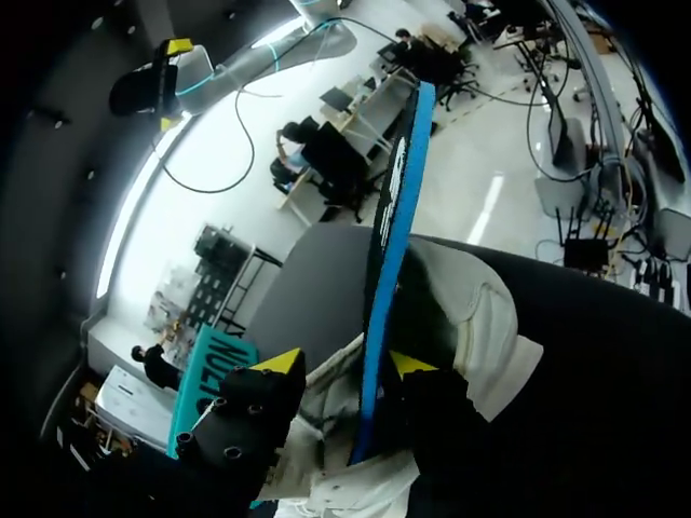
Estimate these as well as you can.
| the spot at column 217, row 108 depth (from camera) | 217.4 centimetres. |
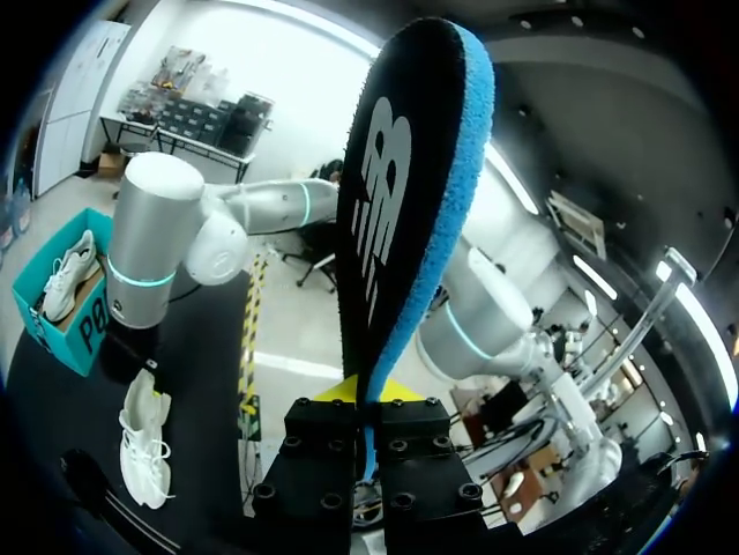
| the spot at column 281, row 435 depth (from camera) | 110.5 centimetres. |
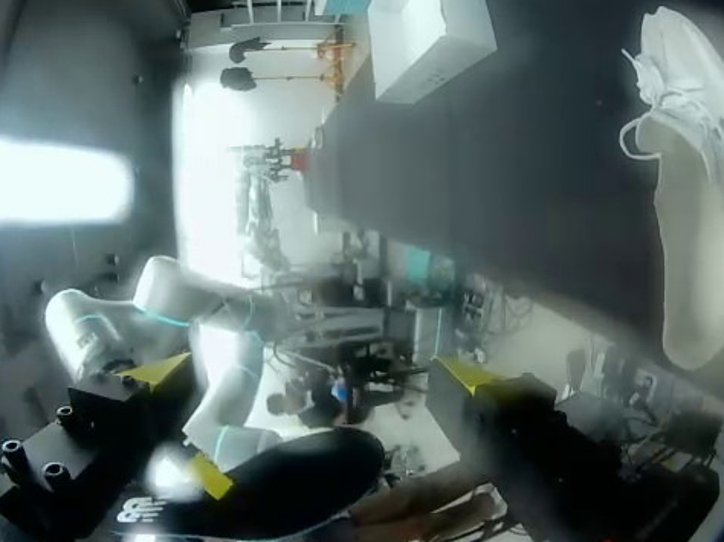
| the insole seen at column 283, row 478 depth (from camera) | 21.7 centimetres. |
